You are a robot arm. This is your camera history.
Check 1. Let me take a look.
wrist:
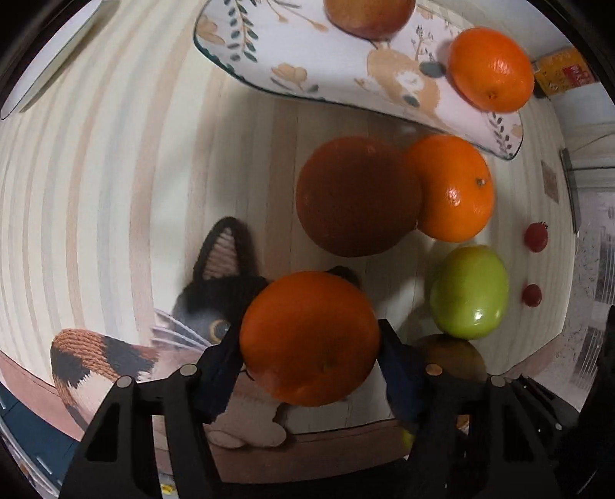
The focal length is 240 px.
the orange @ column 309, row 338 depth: 8.4 cm
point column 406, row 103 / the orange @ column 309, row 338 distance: 15.2 cm
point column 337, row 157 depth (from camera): 8.1 cm
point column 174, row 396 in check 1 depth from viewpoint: 5.9 cm
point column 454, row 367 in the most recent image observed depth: 10.0 cm
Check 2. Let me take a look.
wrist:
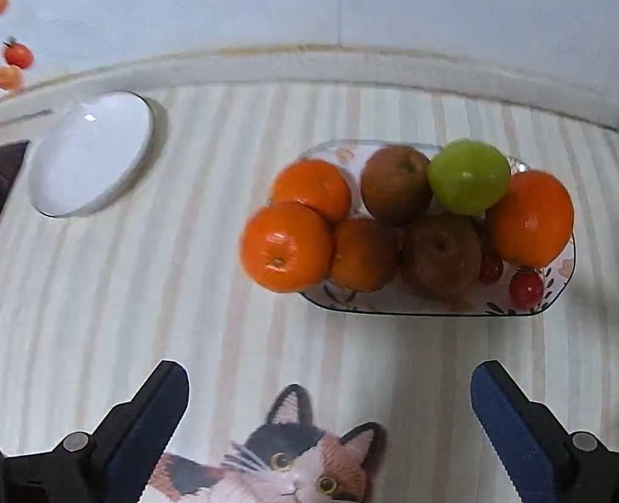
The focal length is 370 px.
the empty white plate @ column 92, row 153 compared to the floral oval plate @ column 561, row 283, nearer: The floral oval plate
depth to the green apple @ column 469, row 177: 23.0 cm
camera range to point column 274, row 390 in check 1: 8.8 cm
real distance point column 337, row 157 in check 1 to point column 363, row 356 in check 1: 7.8 cm
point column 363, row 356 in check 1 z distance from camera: 8.9 cm
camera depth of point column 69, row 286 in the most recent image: 32.3 cm
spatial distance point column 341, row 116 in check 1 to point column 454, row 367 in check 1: 15.7 cm
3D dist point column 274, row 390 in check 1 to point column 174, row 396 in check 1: 4.3 cm
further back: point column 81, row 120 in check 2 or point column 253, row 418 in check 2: Point column 81, row 120 in check 2
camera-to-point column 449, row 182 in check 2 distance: 23.6 cm
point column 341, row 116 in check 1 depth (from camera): 12.2 cm
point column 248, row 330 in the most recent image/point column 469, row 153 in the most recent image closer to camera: Point column 469, row 153 in the most recent image
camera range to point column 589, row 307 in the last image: 27.5 cm
